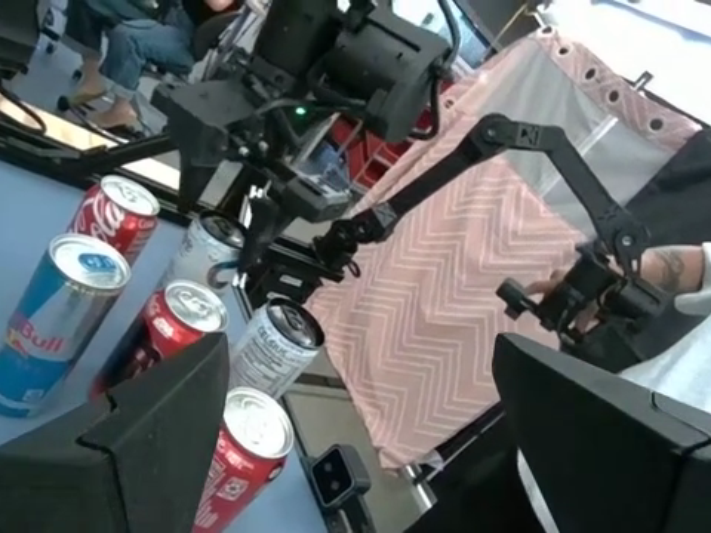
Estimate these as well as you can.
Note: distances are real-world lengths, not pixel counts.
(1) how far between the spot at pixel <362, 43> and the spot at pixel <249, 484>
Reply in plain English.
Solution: In the real scene, the spot at pixel <362, 43> and the spot at pixel <249, 484> are separated by 313 millimeters, point to point.
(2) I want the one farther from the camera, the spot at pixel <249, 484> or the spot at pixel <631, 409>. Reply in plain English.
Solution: Out of the spot at pixel <249, 484> and the spot at pixel <631, 409>, the one further from the camera is the spot at pixel <249, 484>.
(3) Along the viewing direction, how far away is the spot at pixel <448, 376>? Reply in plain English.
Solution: The distance between the lens and the spot at pixel <448, 376> is 1340 millimeters.
